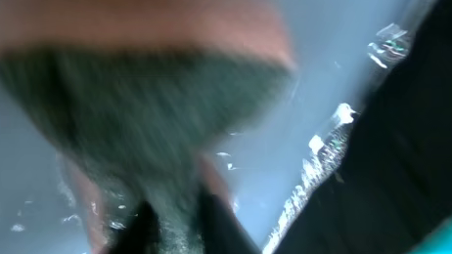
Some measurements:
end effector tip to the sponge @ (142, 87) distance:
0.04 m
